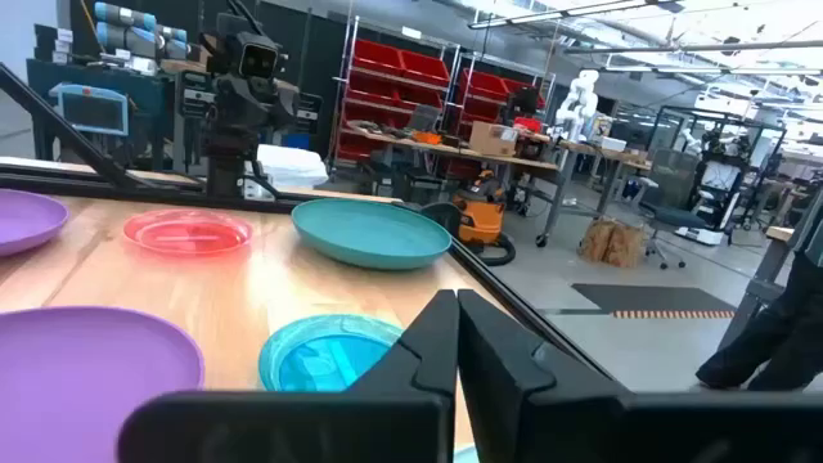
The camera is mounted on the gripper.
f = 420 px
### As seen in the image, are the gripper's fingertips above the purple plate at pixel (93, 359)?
Yes

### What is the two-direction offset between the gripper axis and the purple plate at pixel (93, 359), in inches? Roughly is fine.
Left by 10 in, down by 6 in

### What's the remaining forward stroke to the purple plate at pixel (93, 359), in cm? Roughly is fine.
Roughly 17 cm

